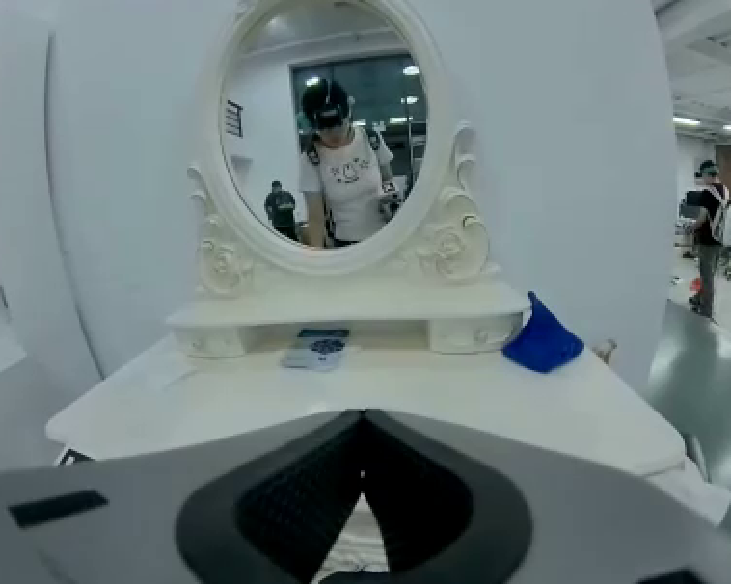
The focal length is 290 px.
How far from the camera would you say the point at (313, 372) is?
51.8 centimetres
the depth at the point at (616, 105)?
46.0 centimetres
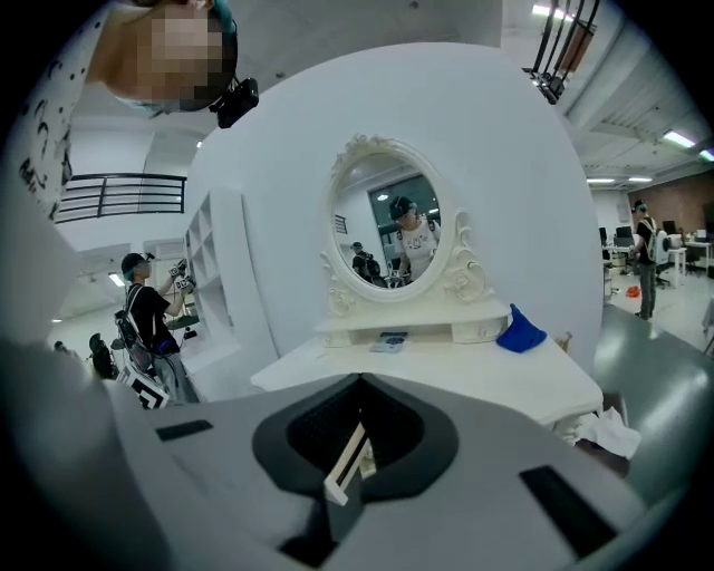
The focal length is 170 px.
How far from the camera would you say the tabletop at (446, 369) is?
38.2 centimetres
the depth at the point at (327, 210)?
71.8 centimetres
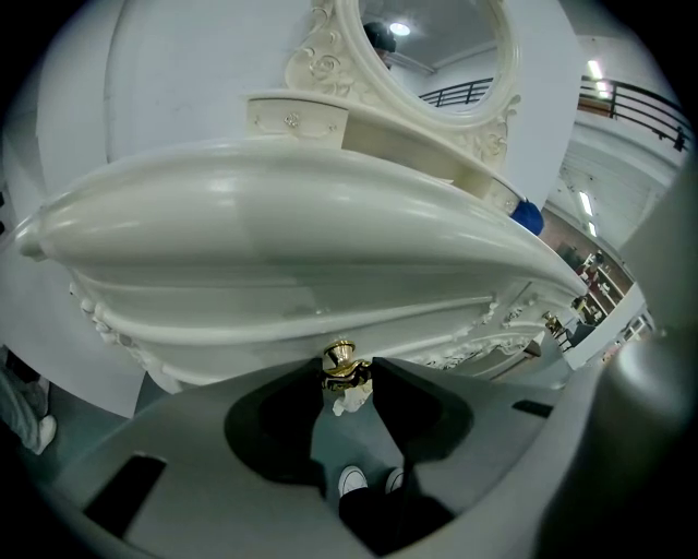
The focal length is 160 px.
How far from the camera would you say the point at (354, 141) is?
28.1 centimetres
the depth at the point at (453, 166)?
31.6 centimetres
